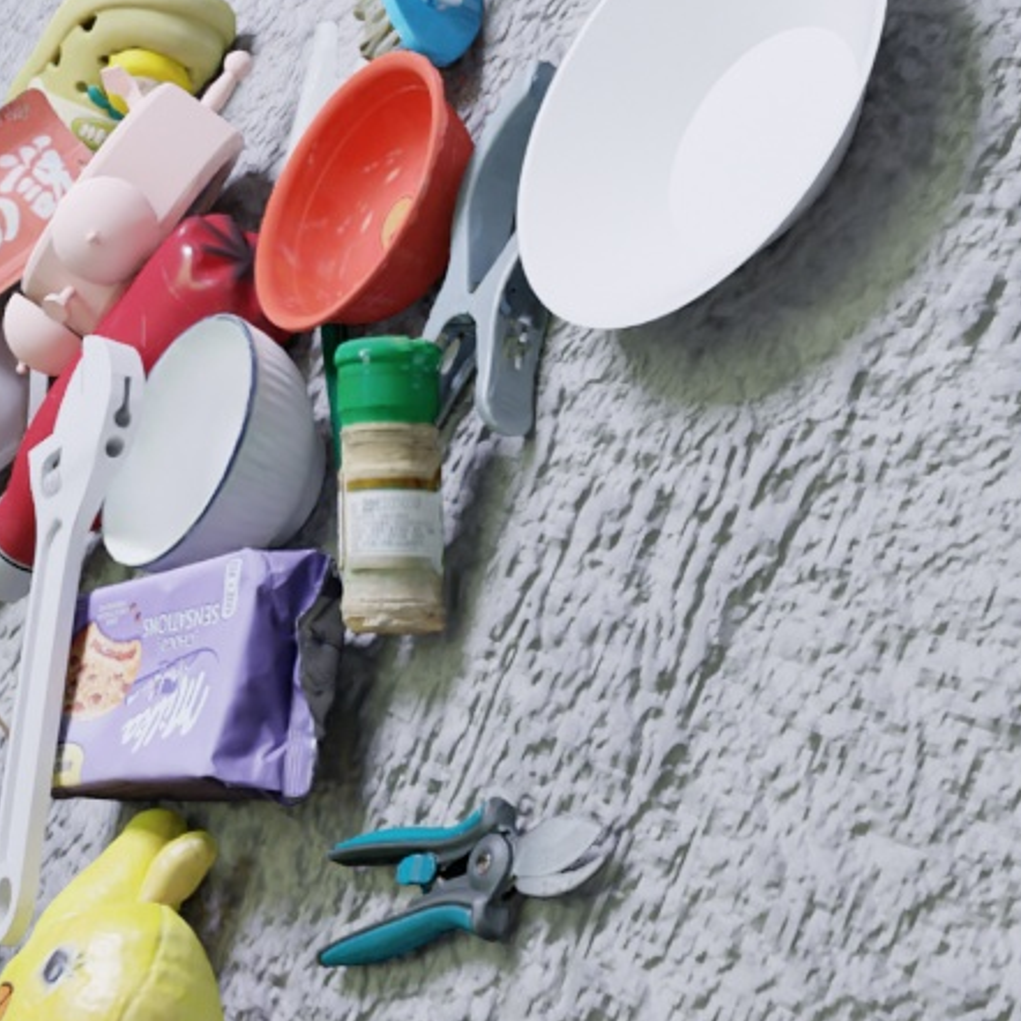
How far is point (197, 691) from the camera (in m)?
0.854
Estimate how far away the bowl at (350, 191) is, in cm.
91.6
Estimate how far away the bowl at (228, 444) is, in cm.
92.7
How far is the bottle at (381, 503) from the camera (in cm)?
80.1
